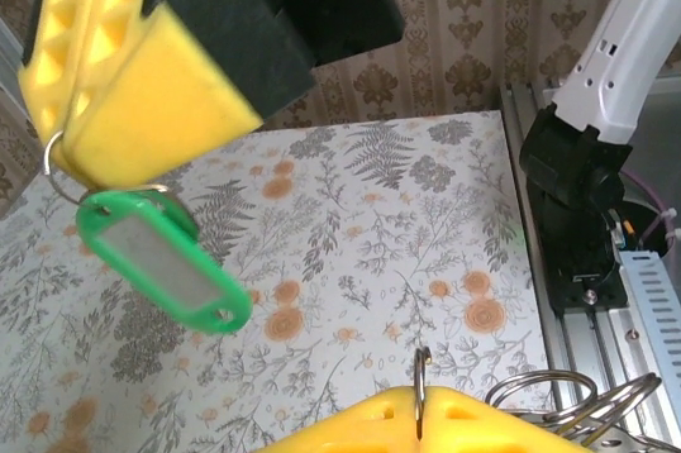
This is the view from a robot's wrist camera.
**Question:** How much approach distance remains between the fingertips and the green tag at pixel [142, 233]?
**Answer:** 30 mm

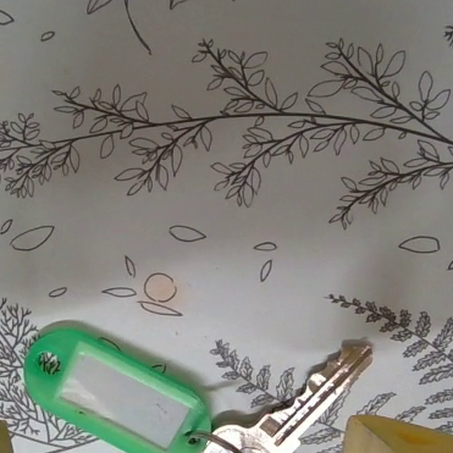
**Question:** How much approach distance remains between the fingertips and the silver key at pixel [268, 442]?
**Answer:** 17 mm

